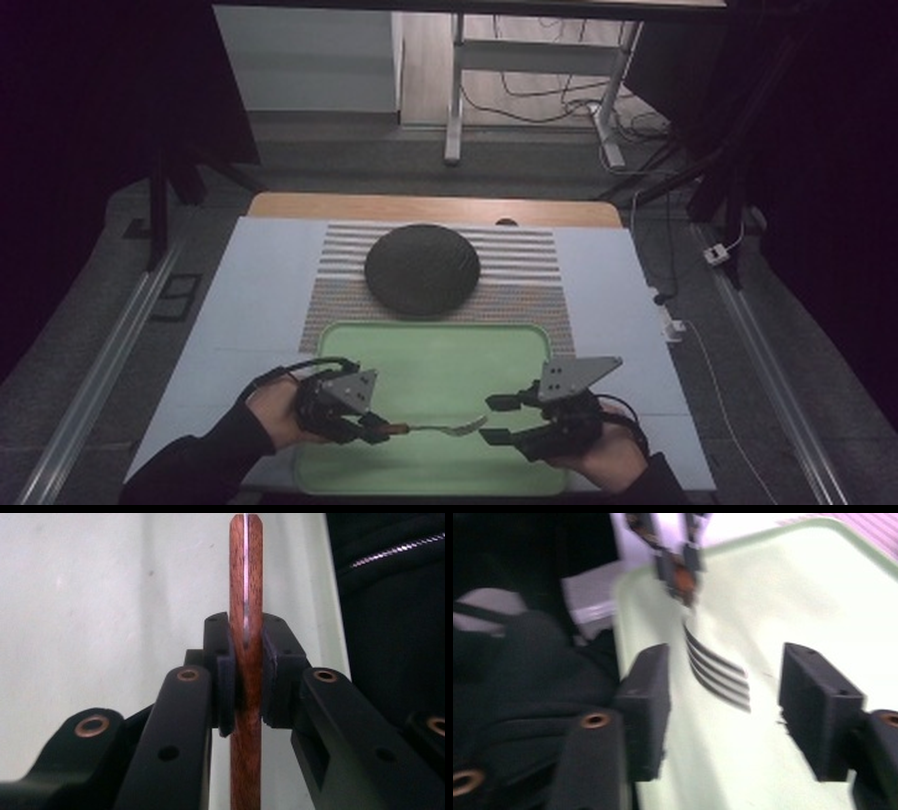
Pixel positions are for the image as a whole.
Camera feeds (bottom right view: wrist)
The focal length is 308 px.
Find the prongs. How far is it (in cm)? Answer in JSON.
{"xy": [717, 671], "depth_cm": 25.2}
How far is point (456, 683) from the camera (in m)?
0.291
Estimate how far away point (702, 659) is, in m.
0.263
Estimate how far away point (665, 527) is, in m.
0.424
